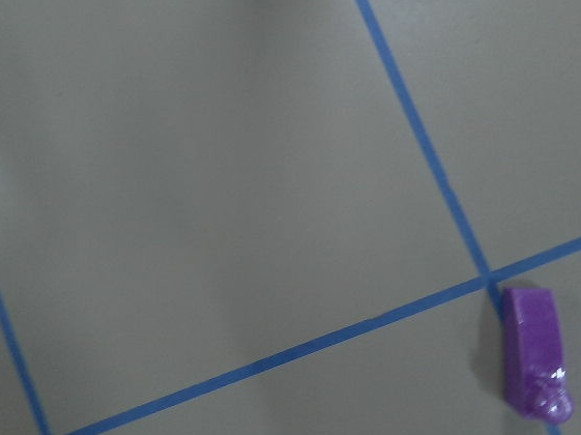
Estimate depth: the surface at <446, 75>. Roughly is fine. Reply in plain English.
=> Looking through the camera, the surface at <446, 75> is about 40 centimeters away.
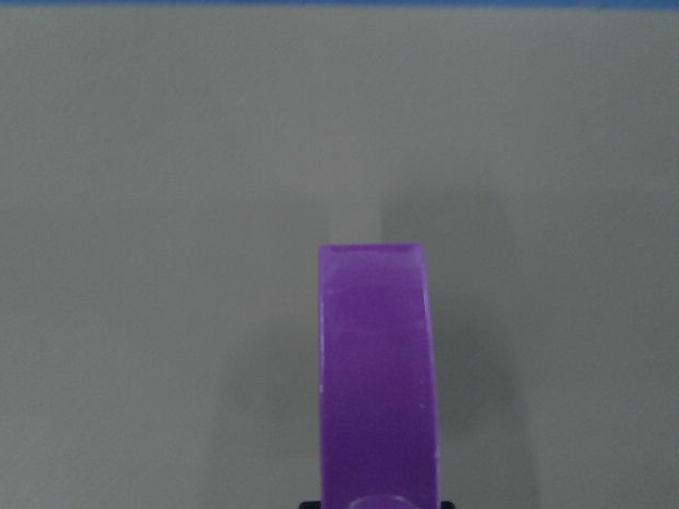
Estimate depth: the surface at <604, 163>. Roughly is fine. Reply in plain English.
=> Looking through the camera, the surface at <604, 163> is about 21 centimeters away.
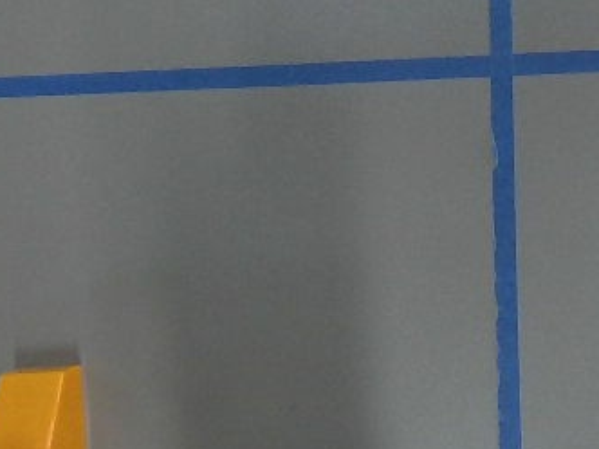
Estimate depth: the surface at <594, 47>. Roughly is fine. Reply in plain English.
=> Looking through the camera, the surface at <594, 47> is about 36 centimeters away.
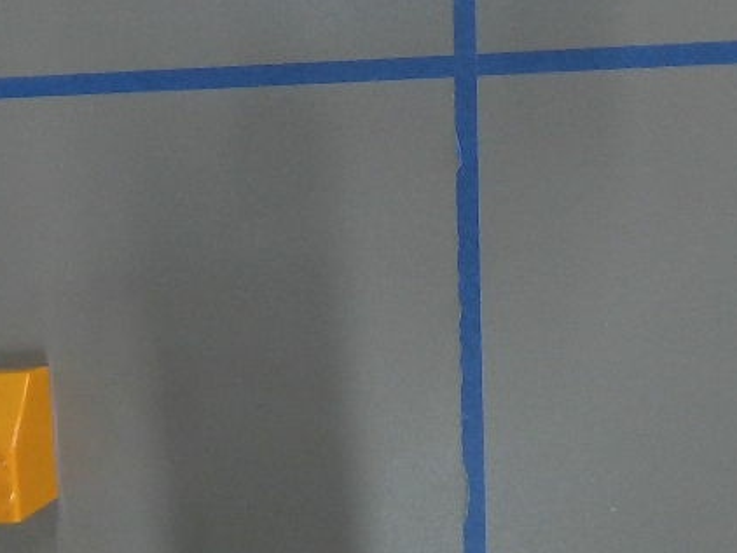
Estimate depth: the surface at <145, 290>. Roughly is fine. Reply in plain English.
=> Looking through the camera, the surface at <145, 290> is about 38 centimeters away.
